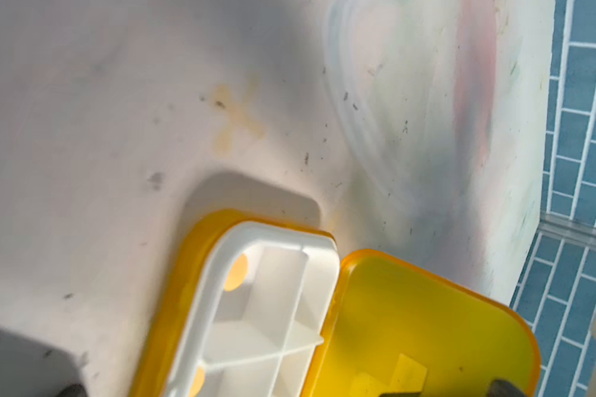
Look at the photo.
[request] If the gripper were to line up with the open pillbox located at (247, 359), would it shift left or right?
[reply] Left
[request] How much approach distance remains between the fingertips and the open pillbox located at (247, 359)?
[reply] 1.8 centimeters
